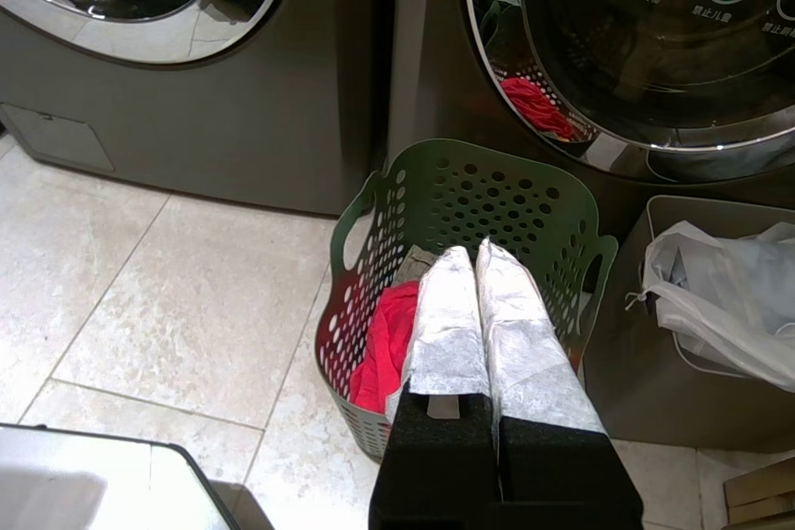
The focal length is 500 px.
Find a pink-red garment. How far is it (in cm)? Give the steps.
Pixel: (528, 99)
Edges: (510, 78), (564, 140)
Size in pixels = √((564 − 510)² + (140 − 78)²) = 82 px
Real size ≈ 10.9 cm
Depth = focal length × real size ÷ size in pixels = 500 × 10.9 ÷ 82 = 66.5 cm
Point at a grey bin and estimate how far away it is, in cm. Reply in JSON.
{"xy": [666, 404], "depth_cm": 63.7}
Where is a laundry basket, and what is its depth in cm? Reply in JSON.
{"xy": [459, 195], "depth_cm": 72.6}
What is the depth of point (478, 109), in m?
0.660
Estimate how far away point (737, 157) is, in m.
0.622
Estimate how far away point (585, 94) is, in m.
0.602
